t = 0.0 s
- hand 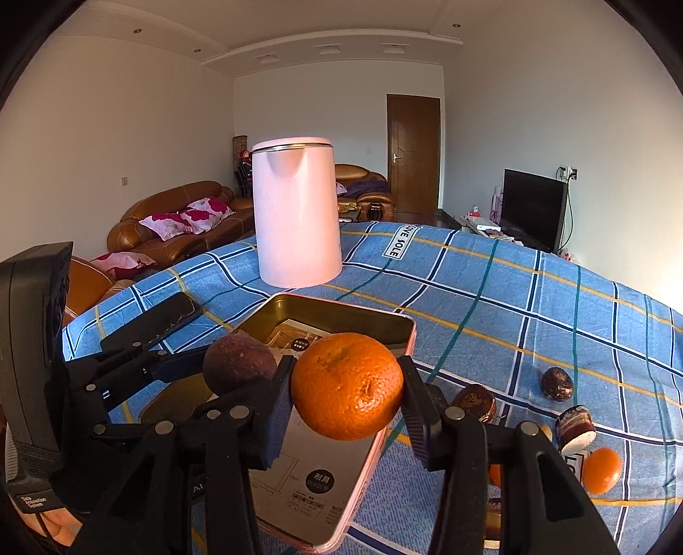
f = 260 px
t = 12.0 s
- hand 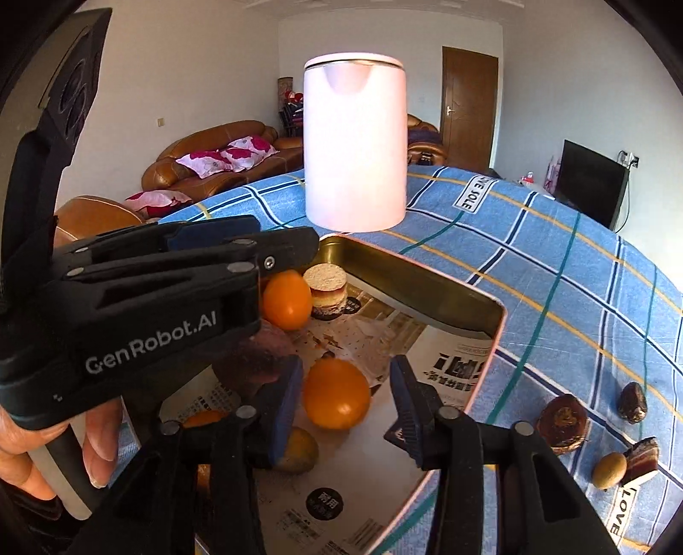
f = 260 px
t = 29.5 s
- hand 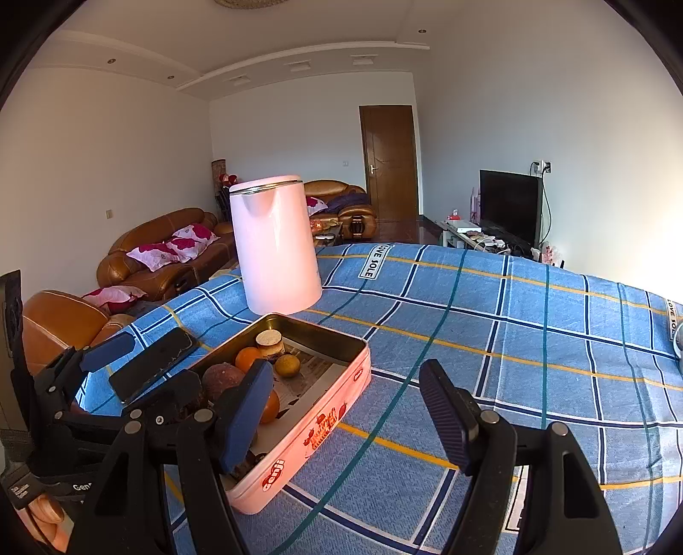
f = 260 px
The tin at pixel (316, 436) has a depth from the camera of twenty centimetres.
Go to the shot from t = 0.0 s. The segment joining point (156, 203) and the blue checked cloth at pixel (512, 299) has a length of two hundred eighty-six centimetres.
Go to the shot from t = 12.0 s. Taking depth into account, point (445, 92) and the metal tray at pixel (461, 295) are four hundred twenty-eight centimetres apart.
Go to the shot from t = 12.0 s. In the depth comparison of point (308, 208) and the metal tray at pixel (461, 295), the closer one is the metal tray at pixel (461, 295).
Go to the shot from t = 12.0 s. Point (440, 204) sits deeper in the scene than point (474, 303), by eighteen centimetres.
